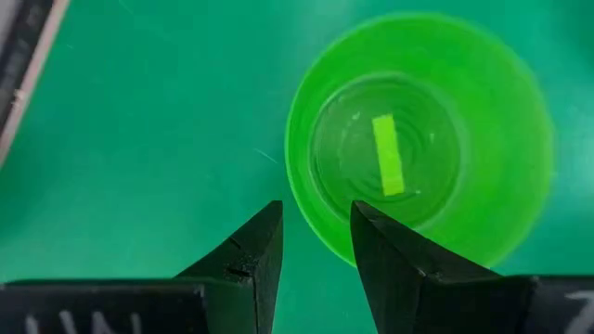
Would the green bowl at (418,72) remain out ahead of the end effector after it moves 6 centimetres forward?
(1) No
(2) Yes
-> 2
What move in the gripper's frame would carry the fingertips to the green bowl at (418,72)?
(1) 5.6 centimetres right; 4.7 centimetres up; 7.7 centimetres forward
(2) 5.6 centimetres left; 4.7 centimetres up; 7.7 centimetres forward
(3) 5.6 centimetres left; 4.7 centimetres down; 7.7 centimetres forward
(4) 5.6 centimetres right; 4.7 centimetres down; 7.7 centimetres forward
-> 1
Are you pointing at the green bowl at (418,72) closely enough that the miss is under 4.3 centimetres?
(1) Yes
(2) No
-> 2
